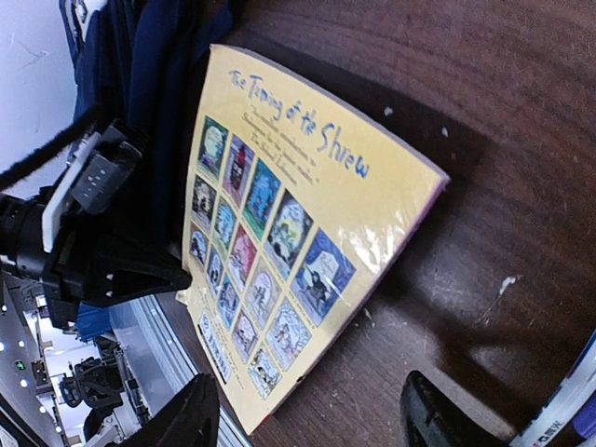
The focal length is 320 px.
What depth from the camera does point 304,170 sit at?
11.3cm

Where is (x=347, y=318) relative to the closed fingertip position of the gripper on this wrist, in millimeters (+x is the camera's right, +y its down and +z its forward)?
(14, -20, 15)

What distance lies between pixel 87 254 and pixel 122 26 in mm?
163

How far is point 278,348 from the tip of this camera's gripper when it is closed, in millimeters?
51

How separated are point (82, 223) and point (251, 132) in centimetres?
13.7

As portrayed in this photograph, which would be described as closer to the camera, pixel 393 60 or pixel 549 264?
pixel 549 264

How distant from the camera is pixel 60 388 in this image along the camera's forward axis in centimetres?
175.6

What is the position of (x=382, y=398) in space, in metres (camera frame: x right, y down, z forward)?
(0.034, 0.075, 0.117)

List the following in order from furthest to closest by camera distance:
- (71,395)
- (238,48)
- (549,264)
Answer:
(71,395) > (238,48) > (549,264)

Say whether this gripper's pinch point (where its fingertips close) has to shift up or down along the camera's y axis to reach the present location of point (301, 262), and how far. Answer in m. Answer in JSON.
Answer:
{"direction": "up", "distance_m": 0.039}

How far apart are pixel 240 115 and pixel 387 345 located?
116mm

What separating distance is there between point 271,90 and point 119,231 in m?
0.149

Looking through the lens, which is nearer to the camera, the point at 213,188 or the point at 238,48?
the point at 238,48

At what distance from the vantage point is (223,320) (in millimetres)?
184

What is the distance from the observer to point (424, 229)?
0.097 meters

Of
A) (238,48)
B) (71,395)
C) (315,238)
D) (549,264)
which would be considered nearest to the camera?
(549,264)

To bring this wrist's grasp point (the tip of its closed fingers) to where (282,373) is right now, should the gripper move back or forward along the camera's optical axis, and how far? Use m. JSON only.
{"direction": "forward", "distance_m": 0.049}

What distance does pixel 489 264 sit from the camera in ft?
0.268

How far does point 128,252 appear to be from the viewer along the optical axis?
0.617 feet

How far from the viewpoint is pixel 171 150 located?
21.3 cm

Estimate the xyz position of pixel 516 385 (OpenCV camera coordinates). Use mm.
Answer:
(69, 53, 76)

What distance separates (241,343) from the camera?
170 mm

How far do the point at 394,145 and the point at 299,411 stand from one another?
15.5cm

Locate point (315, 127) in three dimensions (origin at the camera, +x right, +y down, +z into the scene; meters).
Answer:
(0.004, -0.033, 0.106)

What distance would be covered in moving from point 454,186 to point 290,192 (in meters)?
0.061

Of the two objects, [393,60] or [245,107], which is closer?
[393,60]

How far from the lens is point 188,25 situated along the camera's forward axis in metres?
0.174
